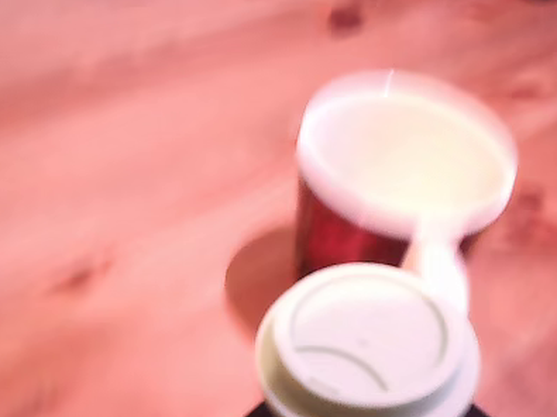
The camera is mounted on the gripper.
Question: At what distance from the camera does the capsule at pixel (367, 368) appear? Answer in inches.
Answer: roughly 3.7 inches

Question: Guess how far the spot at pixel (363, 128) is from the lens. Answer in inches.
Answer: roughly 10.5 inches

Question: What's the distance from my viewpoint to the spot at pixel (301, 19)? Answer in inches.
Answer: roughly 17.6 inches

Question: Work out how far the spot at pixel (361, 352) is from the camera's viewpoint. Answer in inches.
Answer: roughly 3.8 inches

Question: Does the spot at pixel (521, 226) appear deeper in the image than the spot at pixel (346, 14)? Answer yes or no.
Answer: no

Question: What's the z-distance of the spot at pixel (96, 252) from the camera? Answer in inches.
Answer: roughly 11.3 inches

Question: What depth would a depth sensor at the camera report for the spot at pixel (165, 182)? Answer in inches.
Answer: roughly 12.7 inches

